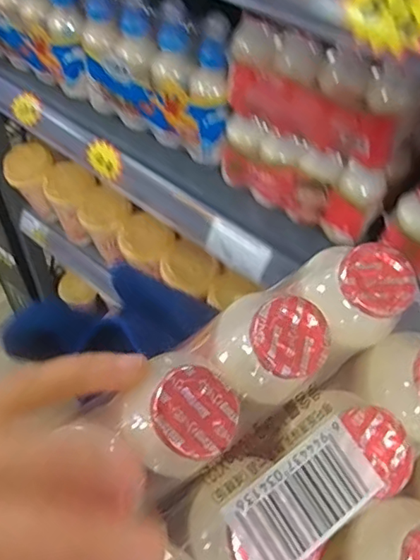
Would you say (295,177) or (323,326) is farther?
(295,177)

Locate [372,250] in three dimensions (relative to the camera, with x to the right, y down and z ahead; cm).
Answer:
(6.1, -1.2, 20.0)

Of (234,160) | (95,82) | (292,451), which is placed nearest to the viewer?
(292,451)

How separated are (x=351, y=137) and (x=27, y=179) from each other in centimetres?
55.1

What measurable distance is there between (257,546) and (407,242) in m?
0.39

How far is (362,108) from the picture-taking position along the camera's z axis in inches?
16.97

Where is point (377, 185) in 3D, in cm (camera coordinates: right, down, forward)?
(15.5, -8.8, 48.6)

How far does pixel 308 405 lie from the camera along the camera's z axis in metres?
0.18

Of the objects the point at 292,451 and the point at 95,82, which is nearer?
the point at 292,451

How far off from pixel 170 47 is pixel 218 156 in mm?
125

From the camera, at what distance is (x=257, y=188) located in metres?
0.54

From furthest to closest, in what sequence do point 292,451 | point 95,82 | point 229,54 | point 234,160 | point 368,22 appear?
point 95,82, point 234,160, point 229,54, point 368,22, point 292,451

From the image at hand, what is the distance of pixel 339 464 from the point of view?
0.569ft

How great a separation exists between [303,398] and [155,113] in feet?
1.54

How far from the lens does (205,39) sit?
0.49 meters

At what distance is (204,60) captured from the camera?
0.51 meters

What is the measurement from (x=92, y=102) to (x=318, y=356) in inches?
21.85

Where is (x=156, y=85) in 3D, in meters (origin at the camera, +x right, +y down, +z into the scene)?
(-0.058, -0.212, 0.548)

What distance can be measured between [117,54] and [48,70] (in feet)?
0.49

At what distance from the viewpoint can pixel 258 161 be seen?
52.8 cm

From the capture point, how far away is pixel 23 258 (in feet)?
3.25

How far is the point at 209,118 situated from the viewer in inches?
21.19

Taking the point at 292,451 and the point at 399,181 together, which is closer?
the point at 292,451
